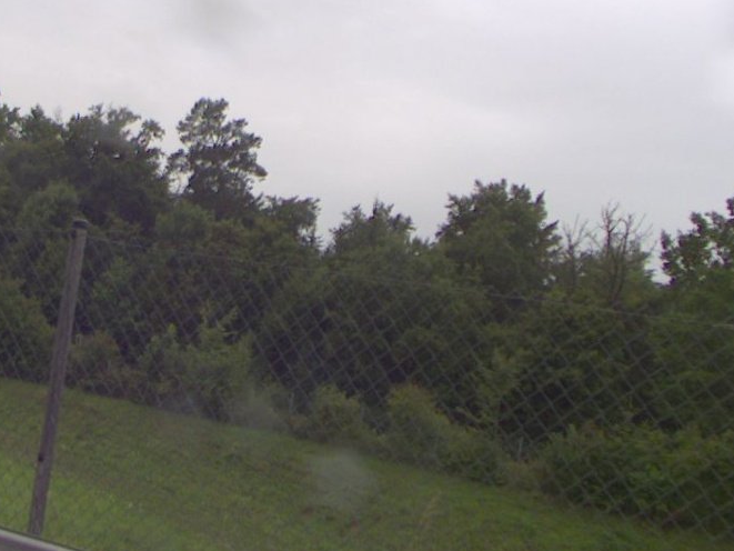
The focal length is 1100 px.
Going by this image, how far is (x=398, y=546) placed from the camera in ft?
125

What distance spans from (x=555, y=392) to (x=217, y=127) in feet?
105

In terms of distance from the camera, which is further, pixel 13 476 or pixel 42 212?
pixel 42 212

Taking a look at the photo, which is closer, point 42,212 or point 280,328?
point 280,328

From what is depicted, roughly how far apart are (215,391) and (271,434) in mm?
3364

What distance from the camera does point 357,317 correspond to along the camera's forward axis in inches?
2467

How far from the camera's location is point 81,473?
3954 cm

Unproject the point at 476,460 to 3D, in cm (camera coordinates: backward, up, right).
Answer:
(-4219, -661, 386)

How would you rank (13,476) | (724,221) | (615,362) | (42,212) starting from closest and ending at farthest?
(13,476)
(724,221)
(615,362)
(42,212)

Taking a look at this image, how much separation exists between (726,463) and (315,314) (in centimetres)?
3080

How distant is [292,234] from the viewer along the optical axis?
234ft

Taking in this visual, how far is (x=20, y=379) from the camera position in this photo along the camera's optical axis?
49.7 m

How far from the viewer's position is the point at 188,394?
46.9 meters

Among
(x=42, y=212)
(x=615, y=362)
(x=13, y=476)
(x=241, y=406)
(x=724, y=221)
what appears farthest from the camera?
(x=42, y=212)

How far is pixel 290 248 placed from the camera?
71.2m

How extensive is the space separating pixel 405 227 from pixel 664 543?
39983 mm

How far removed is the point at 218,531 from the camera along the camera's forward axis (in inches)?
1427

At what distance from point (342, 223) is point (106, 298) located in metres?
17.5

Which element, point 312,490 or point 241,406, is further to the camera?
point 241,406

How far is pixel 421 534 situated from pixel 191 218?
128 feet

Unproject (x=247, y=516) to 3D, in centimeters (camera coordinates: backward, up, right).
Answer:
(-3898, -826, -428)

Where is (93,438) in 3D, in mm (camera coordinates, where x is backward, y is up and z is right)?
(-44255, -6522, -11258)

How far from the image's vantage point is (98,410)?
46.2 meters
